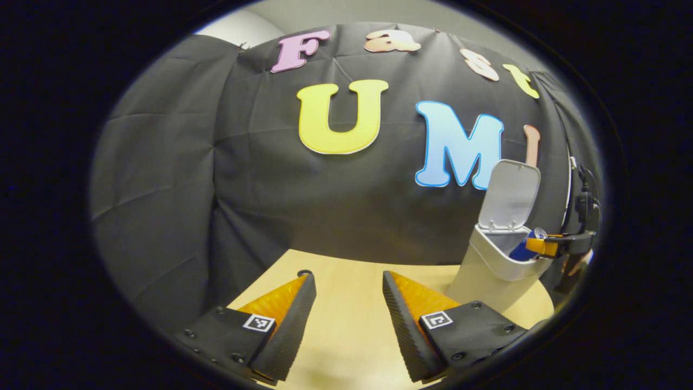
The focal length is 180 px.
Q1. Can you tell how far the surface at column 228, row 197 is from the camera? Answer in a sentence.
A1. That's 738mm.

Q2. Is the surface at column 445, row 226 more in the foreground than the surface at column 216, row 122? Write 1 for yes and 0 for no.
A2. 1

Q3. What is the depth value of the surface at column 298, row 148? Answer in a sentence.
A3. It's roughly 616mm from the lens.

